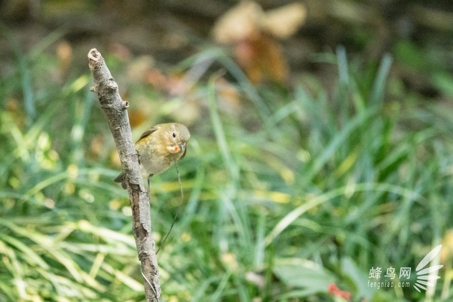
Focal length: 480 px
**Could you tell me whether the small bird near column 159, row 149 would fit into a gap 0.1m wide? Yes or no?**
Yes.

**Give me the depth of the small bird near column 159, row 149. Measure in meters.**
0.675m.

